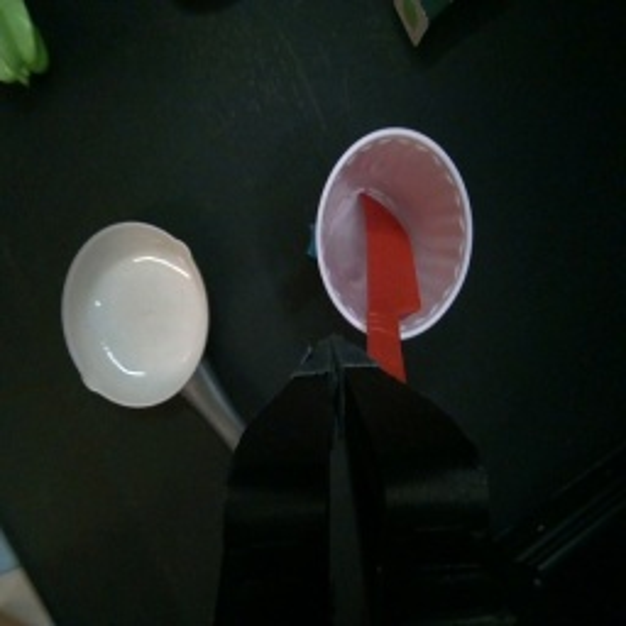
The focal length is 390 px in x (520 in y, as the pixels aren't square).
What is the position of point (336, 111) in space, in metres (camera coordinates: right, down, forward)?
(0.022, -0.143, 0.359)

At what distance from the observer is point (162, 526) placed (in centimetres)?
37.6

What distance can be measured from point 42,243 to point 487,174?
1.401ft

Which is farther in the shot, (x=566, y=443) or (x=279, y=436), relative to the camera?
(x=566, y=443)

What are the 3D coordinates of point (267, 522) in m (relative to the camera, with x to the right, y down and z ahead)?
(-0.008, 0.029, 0.071)

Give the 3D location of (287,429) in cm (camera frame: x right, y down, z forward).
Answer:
(-0.6, 1.9, 8.6)

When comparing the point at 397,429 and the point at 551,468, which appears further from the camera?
the point at 551,468

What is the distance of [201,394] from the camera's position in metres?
0.356

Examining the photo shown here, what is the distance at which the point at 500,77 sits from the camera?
357 mm

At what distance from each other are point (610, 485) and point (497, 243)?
0.212 metres

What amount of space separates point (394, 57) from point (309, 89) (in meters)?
0.083

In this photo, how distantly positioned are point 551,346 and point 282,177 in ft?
0.938

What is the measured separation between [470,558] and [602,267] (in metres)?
0.393

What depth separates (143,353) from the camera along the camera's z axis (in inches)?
14.27

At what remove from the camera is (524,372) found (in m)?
0.370

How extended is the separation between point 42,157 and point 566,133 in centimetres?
49.6

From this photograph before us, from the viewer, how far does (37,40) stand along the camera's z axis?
0.325 m

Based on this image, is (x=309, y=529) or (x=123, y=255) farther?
(x=123, y=255)

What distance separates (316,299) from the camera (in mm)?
367

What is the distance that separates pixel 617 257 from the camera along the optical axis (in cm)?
36.5

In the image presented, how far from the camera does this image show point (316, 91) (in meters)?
0.358
